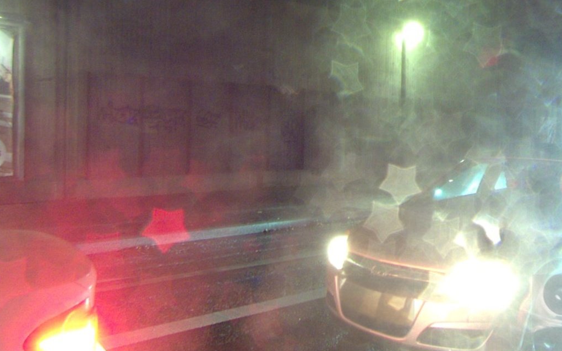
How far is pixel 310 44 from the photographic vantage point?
46.0 ft

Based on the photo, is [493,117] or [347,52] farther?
[493,117]

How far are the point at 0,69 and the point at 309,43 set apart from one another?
7063 mm

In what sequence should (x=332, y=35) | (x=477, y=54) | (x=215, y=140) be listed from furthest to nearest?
(x=477, y=54) → (x=332, y=35) → (x=215, y=140)

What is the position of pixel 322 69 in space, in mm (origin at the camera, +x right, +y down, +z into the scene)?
(1111, -2715, 14291)

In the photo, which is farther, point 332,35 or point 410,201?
point 332,35

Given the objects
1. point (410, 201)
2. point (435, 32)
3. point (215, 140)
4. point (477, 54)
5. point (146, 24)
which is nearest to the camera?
point (410, 201)

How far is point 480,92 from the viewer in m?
18.7

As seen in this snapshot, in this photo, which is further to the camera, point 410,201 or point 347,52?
point 347,52

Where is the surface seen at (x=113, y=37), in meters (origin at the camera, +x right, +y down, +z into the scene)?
(-3.30, -2.64, 11.10)

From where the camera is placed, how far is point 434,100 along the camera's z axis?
56.5 ft

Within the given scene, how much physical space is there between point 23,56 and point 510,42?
1770 cm

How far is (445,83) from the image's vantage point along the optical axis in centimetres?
1745

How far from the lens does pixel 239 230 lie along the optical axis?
28.7 ft

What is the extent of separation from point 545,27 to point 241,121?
467 inches

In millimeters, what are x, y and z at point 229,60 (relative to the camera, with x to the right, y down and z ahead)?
(-1166, -2554, 12657)

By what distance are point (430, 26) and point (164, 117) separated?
10897 mm

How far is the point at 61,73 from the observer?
10.6m

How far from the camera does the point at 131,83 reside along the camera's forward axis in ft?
37.3

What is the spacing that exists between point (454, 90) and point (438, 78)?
3.08 feet

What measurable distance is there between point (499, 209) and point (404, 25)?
11.9 m

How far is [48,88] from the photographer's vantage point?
1051 cm

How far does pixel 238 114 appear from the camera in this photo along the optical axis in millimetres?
12911
